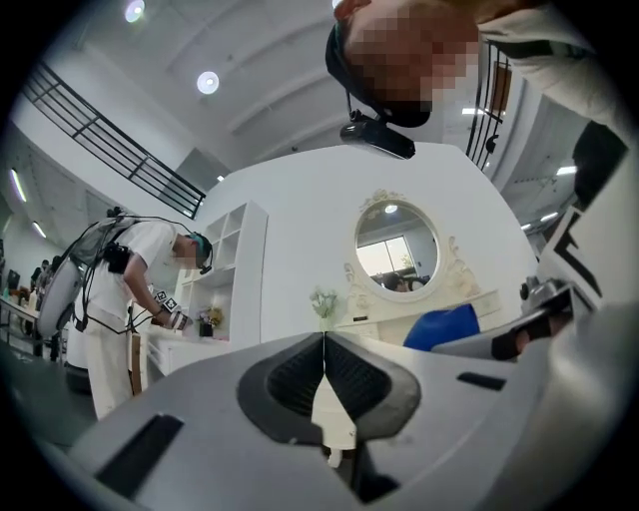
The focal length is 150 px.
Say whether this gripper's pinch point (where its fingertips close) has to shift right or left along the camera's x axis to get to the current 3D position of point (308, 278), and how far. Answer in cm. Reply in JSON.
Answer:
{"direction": "left", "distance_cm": 9.8}

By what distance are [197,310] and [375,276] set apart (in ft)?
4.967

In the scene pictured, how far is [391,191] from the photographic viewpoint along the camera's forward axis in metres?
0.879

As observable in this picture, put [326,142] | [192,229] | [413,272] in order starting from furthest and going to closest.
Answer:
1. [326,142]
2. [192,229]
3. [413,272]

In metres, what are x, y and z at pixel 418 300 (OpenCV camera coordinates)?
(0.460, 0.212, 0.631)

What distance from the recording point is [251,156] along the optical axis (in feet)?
14.208

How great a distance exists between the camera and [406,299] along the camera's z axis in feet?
2.154

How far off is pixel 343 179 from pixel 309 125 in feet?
13.664

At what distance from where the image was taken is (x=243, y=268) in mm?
991

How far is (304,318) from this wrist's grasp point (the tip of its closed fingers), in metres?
0.817

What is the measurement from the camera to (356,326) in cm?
60.0

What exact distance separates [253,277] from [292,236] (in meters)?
0.435

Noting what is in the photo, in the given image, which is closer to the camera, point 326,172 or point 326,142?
point 326,172

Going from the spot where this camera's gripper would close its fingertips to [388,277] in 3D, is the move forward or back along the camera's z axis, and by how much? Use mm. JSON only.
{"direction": "forward", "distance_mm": 641}

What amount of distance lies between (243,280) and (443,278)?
3.902ft

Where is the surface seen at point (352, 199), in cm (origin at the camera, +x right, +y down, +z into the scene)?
(21.9, -41.3, 102.4)

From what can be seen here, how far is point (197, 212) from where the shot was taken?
2.748 meters

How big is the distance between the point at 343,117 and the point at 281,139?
2040mm

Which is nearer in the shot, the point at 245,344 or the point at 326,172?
the point at 245,344

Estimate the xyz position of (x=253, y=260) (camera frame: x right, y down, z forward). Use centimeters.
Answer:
(-53.2, 3.3, 109.6)

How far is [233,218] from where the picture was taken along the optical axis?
1.322 m

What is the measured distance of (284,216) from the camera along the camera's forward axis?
1.291m

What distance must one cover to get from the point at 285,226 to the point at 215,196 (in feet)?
7.895

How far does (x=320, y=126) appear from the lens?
12.112ft

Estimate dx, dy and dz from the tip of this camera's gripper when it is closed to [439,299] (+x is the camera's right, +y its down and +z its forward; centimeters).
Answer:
(54.5, 15.0, 47.8)

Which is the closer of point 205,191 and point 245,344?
point 245,344

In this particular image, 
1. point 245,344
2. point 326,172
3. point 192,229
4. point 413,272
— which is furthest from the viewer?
point 192,229
